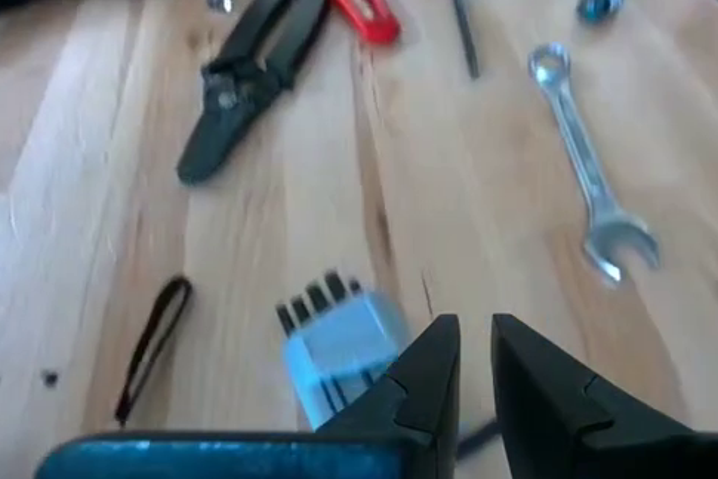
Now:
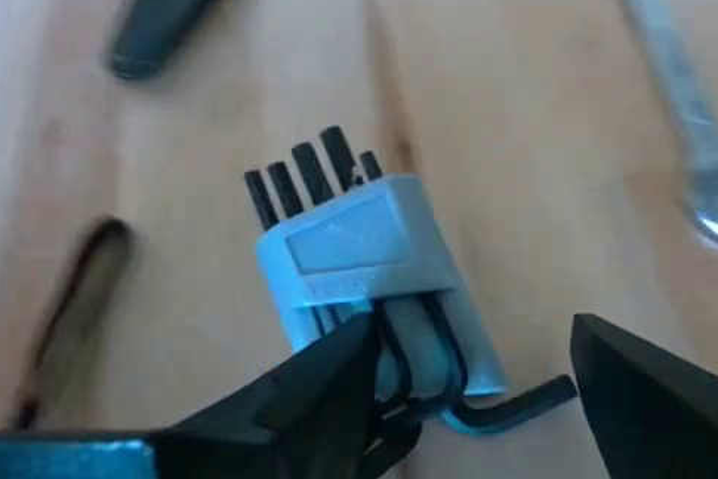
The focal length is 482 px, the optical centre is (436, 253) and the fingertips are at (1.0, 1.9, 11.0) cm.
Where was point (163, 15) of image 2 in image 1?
[216, 138]
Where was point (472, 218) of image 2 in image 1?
[429, 266]
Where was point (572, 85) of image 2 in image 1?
[506, 166]
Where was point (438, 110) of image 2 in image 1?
[407, 189]
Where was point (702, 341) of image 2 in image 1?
[598, 355]
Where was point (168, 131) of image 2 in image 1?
[217, 215]
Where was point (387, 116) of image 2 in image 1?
[369, 193]
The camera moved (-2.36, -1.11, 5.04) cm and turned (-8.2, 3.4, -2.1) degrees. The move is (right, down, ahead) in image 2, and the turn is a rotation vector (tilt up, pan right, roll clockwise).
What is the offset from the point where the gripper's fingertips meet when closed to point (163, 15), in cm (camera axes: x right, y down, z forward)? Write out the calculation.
In image 1: (216, 138)
Lens distortion: small
Without the rotation = (216, 138) rotated by (8.2, -3.4, 2.1) degrees = (175, 48)
Disparity in y = 48 − 15 = 33 px
Pixels from centre = 48 − 253 = -205 px
Depth = (focal length × move down − pixels from centre × move ahead) ÷ disparity = (482 × (-1.11) − (-205) × 5.04) ÷ 33 = (-535.02 − (-1033.2)) ÷ 33 = 498.18 ÷ 33 = 15.1 cm
Right of the camera = (x − centre x) × depth ÷ focal length = (163 − 436) × 15.1 ÷ 482 = -8.6 cm
Down from the camera = (y − centre y) × depth ÷ focal length = (15 − 253) × 15.1 ÷ 482 = -7.5 cm
From the fingertips = (right, down, depth) − fingertips = (-8.6, -7.5, 15.1) − (1.0, 1.9, 11.0) = (-9.6, -9.4, 4.1) cm
If I closed now, would that point be between the fingertips? no
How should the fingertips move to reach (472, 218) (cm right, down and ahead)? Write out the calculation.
In image 1: (429, 266)
Lens distortion: small
Without the rotation = (429, 266) rotated by (8.2, -3.4, 2.1) degrees = (401, 196)
Disparity in x = 401 − 472 = -71 px
Pixels from centre = 401 − 436 = -35 px
Depth = (focal length × move right − pixels from centre × move ahead) ÷ disparity = (482 × (-2.36) − (-35) × 5.04) ÷ (-71) = (-1137.52 − (-176.4)) ÷ (-71) = -961.12 ÷ (-71) = 13.5 cm
Right of the camera = (x − centre x) × depth ÷ focal length = (472 − 436) × 13.5 ÷ 482 = 1.0 cm
Down from the camera = (y − centre y) × depth ÷ focal length = (218 − 253) × 13.5 ÷ 482 = -1.0 cm
From the fingertips = (right, down, depth) − fingertips = (1.0, -1.0, 13.5) − (1.0, 1.9, 11.0) = (0.0, -2.9, 2.5) cm
If I closed now, would that point be between the fingertips? no
